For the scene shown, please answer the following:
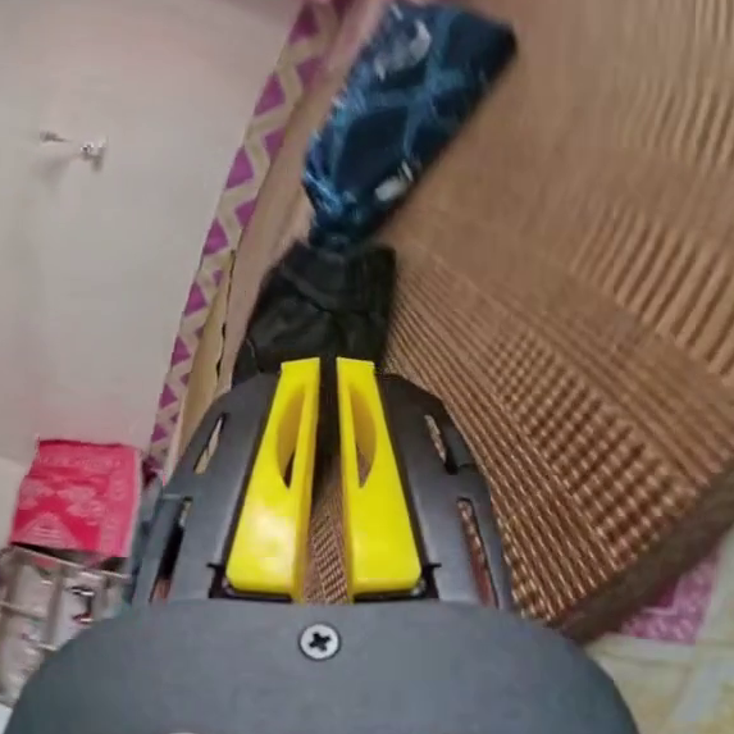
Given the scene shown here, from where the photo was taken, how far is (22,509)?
208.3cm

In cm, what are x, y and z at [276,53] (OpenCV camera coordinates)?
(-44.9, -169.1, 151.8)

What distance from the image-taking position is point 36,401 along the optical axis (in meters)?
2.36

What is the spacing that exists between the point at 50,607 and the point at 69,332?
2306mm

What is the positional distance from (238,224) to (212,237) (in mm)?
187

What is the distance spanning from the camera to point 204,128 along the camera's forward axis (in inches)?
65.75

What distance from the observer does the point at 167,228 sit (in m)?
1.94

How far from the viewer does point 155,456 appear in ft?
9.80

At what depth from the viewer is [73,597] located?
210.1cm

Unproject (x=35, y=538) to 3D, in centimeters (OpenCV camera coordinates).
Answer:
(-266.5, 140.9, 200.8)

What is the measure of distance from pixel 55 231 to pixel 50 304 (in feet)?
1.83

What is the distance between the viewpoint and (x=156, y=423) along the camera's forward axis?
9.140ft

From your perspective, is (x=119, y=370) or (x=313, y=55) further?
(x=119, y=370)

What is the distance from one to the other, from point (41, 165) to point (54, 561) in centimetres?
302.1

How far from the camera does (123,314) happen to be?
7.153 ft

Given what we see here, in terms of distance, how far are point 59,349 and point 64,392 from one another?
0.45 m

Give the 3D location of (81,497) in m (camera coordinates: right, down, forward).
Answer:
(-2.406, 1.117, 2.411)

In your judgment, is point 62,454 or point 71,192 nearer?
point 71,192

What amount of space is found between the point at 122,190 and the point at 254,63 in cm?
105.4

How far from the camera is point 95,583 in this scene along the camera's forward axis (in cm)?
223.0

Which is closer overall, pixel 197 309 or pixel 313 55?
pixel 313 55
